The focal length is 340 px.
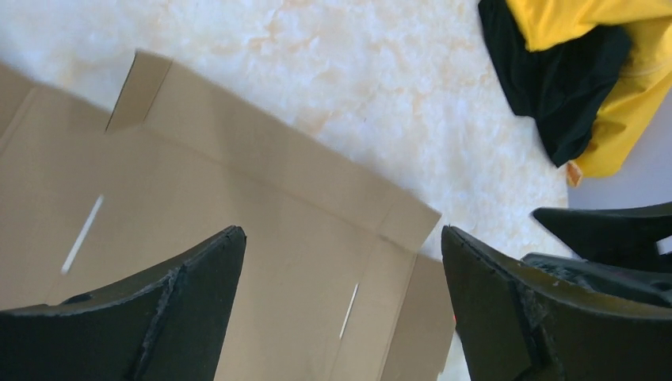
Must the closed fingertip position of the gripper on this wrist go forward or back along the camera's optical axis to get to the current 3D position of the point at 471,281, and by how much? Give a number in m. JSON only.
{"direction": "back", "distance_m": 0.035}

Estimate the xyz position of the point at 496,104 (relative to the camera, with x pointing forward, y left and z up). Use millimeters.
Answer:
(532, -242, 134)

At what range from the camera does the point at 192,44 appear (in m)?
0.296

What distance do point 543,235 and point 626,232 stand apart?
1.124ft

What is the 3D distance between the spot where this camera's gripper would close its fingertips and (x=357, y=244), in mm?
239

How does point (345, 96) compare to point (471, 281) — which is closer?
point (471, 281)

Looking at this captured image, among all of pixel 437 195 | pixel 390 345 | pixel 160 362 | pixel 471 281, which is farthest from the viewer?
pixel 437 195

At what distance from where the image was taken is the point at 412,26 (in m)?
0.438

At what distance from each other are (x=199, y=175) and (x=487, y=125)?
42.0 cm

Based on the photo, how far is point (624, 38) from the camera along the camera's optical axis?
1.615ft

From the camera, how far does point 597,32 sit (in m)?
0.500

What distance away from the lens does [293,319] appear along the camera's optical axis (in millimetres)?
340

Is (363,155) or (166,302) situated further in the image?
(363,155)

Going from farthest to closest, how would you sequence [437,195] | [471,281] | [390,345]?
[437,195], [390,345], [471,281]

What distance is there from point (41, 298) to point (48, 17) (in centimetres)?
20.0

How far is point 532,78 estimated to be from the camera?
1.763 ft

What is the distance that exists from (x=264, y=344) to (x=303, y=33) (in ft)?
1.021

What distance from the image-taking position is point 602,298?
75 mm

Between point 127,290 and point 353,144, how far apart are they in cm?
32.0

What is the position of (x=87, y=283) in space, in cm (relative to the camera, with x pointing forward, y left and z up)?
(25.3, 18.9, -6.9)

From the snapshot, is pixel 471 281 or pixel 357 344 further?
pixel 357 344

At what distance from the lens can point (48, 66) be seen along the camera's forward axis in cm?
24.4

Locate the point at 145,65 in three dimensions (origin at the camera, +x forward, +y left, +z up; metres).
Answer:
(0.266, 0.154, 0.098)

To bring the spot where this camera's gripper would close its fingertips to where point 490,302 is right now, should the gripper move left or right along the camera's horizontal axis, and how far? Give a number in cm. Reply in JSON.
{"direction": "right", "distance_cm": 4.4}

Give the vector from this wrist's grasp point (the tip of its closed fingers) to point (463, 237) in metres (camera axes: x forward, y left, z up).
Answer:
(-0.023, -0.045, 0.002)

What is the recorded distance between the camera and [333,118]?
371mm

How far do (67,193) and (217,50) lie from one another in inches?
6.57
